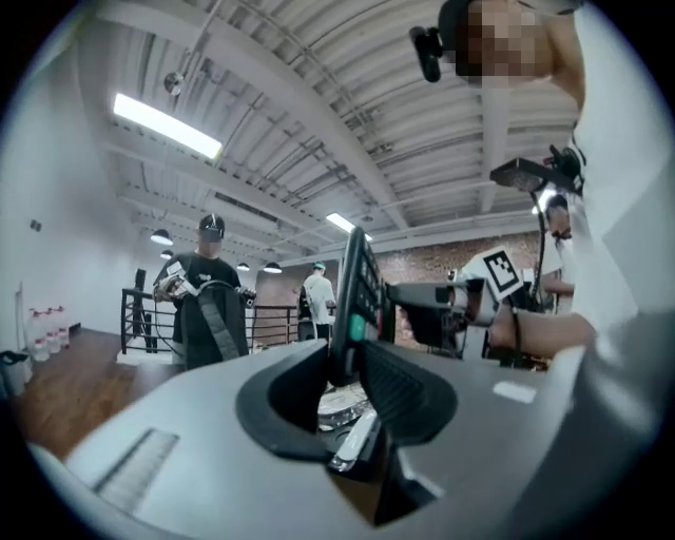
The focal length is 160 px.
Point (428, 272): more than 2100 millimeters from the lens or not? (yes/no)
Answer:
Yes
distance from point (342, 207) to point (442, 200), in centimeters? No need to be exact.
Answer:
194 centimeters
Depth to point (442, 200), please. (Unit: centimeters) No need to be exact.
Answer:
253 centimeters
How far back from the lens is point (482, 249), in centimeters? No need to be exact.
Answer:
254 centimeters
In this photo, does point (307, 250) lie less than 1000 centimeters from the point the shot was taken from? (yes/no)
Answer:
Yes
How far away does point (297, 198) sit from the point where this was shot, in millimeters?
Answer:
2844 millimeters
